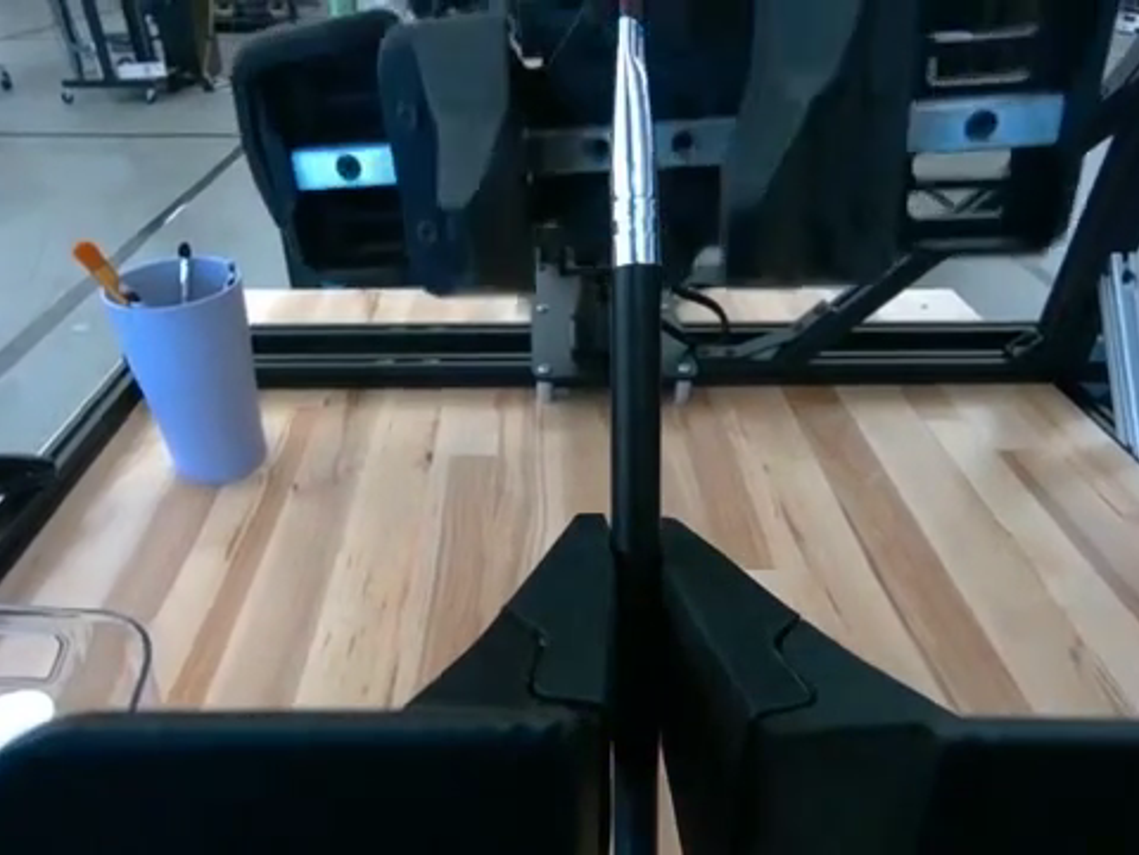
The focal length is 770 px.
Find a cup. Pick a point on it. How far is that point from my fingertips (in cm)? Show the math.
Where the fingertips would meet: at (631, 568), depth ≈ 11.0 cm
Cup: at (183, 336), depth ≈ 43.6 cm
Ahead = object depth − fingertip depth = 43.6 − 11.0 = 32.6 cm
Right of the fingertips ≈ -22.5 cm
Down from the fingertips ≈ -7.5 cm
Total distance = √(ahead² + right² + down²) = √(32.6² + (-22.5)² + (-7.5)²) = 40.3 cm
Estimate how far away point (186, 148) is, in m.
4.240
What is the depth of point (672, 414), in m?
0.582
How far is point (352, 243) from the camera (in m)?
0.203
